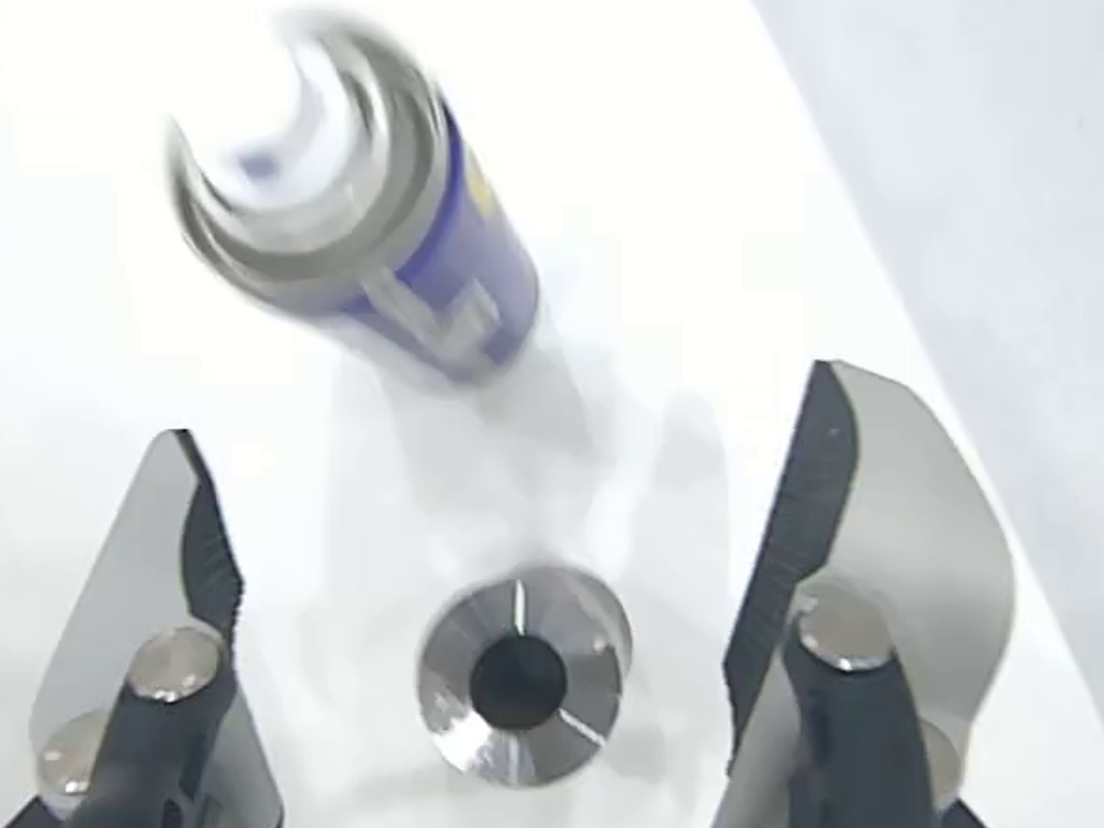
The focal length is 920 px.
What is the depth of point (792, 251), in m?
0.213
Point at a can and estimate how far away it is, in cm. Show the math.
Location: (382, 224)
Edge pixels: (312, 320), (414, 59)
Apparent span = sqrt((414 - 312)^2 + (320 - 59)^2) = 280 px
Real span: about 4.3 cm
Depth = focal length * real span / apparent span = 920 * 4.3 / 280 = 14.1 cm
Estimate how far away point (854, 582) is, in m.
0.086
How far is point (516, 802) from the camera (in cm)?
20.8
